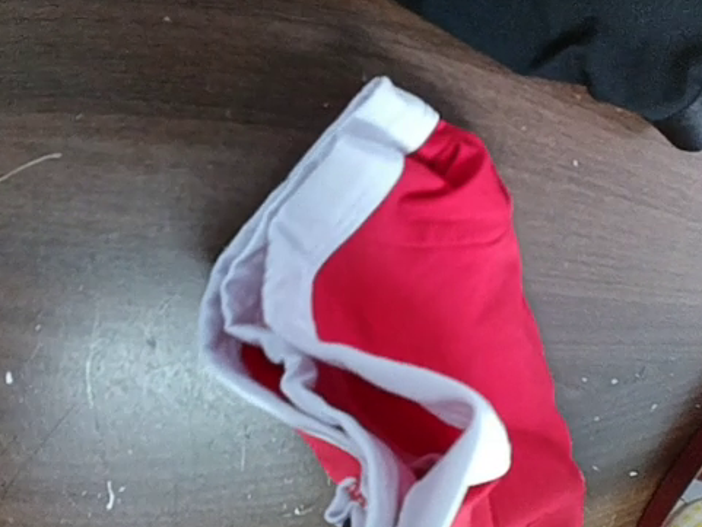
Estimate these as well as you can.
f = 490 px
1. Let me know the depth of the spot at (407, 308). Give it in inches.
It's about 5.8 in away.
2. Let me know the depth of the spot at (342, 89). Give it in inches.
It's about 5.5 in away.
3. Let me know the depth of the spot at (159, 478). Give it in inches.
It's about 6.6 in away.
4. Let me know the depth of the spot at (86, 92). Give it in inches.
It's about 4.6 in away.
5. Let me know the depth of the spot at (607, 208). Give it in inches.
It's about 7.5 in away.
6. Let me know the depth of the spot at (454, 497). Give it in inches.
It's about 2.8 in away.
